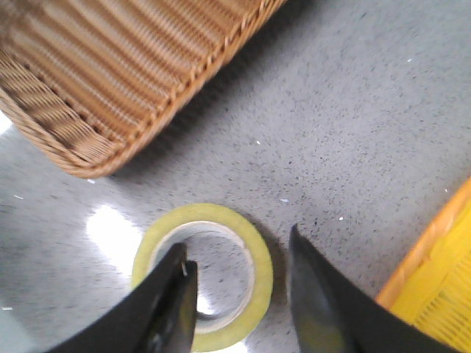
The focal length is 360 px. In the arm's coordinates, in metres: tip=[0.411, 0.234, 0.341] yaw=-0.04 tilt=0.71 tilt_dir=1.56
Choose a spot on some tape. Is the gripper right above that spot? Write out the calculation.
Tape: pixel (188, 220)
Where the gripper would land: (248, 287)
Offset right in the picture: about -0.046 m
Offset up in the picture: about 0.050 m
Picture right, in the arm's axes = (cos(yaw), sin(yaw)) = (cos(-0.04), sin(-0.04)) = (0.999, -0.040)
Picture up, in the arm's axes = (-sin(yaw), cos(yaw)) = (0.040, 0.999)
Move = offset right * picture right + offset up * picture up = -0.046 * (0.999, -0.040) + 0.050 * (0.040, 0.999) = (-0.044, 0.052) m
New position = tip + move = (0.411, 0.234) + (-0.044, 0.052) = (0.367, 0.286) m
Distance to move = sqrt((-0.044)^2 + 0.052^2) = 0.068 m
Lined up (within 0.02 m)? 0.068 >= 0.02, so no
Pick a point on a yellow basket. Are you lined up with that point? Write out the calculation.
Yellow basket: pixel (427, 292)
Where the gripper would land: (248, 287)
Offset right in the picture: about 0.136 m
Offset up in the picture: about -0.006 m
Picture right, in the arm's axes = (cos(yaw), sin(yaw)) = (cos(-0.04), sin(-0.04)) = (0.999, -0.040)
Picture up, in the arm's axes = (-sin(yaw), cos(yaw)) = (0.040, 0.999)
Move = offset right * picture right + offset up * picture up = 0.136 * (0.999, -0.040) + (-0.006) * (0.040, 0.999) = (0.136, -0.011) m
New position = tip + move = (0.411, 0.234) + (0.136, -0.011) = (0.547, 0.223) m
Distance to move = sqrt(0.136^2 + (-0.011)^2) = 0.136 m
Lined up (within 0.02 m)? 0.136 >= 0.02, so no
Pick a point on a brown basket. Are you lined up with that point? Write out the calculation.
Brown basket: pixel (98, 73)
Where the gripper would land: (248, 287)
Offset right in the picture: about -0.143 m
Offset up in the picture: about 0.205 m
Picture right, in the arm's axes = (cos(yaw), sin(yaw)) = (cos(-0.04), sin(-0.04)) = (0.999, -0.040)
Picture up, in the arm's axes = (-sin(yaw), cos(yaw)) = (0.040, 0.999)
Move = offset right * picture right + offset up * picture up = -0.143 * (0.999, -0.040) + 0.205 * (0.040, 0.999) = (-0.135, 0.211) m
New position = tip + move = (0.411, 0.234) + (-0.135, 0.211) = (0.276, 0.445) m
Distance to move = sqrt((-0.135)^2 + 0.211^2) = 0.250 m
Lined up (within 0.02 m)? 0.250 >= 0.02, so no
